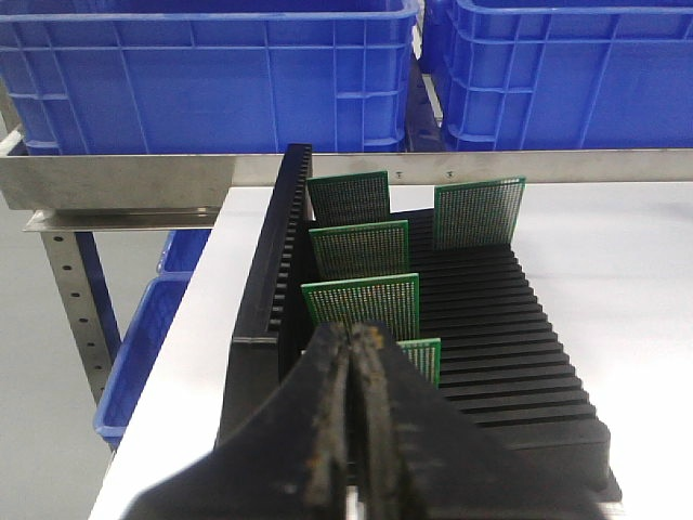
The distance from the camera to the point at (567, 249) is 18.5 inches.
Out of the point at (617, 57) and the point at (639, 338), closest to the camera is the point at (639, 338).
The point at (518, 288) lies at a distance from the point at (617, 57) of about 11.9 inches.
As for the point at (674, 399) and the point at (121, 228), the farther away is the point at (121, 228).
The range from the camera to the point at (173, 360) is 14.2 inches.
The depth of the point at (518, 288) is 14.3 inches.
